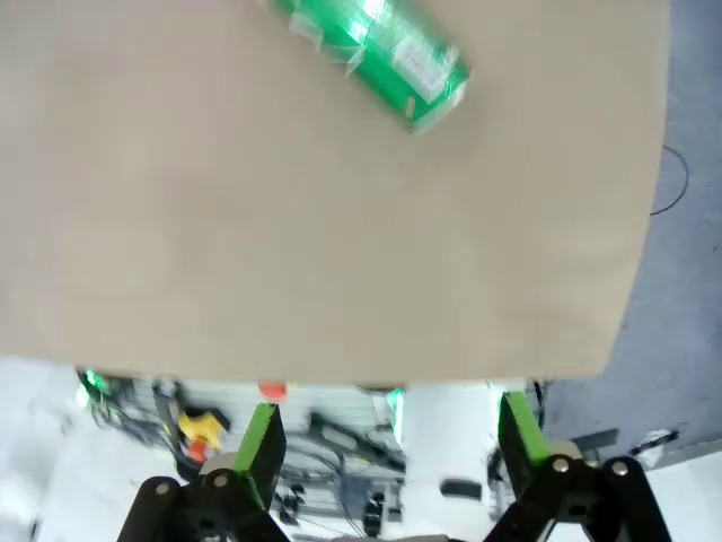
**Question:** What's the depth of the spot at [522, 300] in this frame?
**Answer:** 34.3cm

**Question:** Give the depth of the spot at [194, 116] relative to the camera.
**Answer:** 27.3cm

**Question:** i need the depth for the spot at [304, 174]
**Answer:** 29.5cm

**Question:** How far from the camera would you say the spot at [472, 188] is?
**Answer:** 28.5cm

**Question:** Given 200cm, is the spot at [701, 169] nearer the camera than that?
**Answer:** yes

